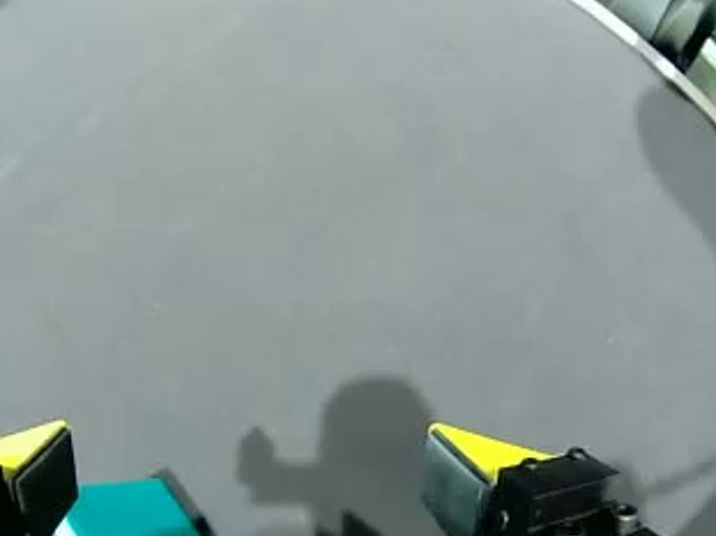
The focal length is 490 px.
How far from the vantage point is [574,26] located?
45.6 centimetres

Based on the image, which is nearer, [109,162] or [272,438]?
[272,438]

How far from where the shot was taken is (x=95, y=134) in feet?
1.26

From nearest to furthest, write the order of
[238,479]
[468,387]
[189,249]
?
[238,479] < [468,387] < [189,249]

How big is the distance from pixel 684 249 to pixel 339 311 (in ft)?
1.02

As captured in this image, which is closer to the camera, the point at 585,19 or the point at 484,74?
the point at 484,74

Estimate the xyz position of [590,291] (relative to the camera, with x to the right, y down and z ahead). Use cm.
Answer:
(18.0, 1.8, 34.4)

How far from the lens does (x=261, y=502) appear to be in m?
0.28

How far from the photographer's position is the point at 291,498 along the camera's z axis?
0.29 meters

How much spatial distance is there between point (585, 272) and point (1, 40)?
68.6 centimetres

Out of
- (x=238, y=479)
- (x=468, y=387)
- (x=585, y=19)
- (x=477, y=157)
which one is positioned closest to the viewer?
(x=238, y=479)

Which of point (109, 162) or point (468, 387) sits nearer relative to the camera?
point (468, 387)

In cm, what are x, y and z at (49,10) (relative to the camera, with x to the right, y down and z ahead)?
(-37.2, -32.9, 45.8)

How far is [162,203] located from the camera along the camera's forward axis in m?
0.36

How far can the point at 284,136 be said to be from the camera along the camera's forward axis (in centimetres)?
38.4

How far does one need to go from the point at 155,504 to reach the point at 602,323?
330mm

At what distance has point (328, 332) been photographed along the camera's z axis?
327 mm

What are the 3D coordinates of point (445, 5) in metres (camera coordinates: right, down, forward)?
(0.102, -0.271, 0.455)

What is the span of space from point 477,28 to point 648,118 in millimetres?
196

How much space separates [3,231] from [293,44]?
32.0 cm

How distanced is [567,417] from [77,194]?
0.42m

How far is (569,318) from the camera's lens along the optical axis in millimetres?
336

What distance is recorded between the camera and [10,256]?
33.6cm
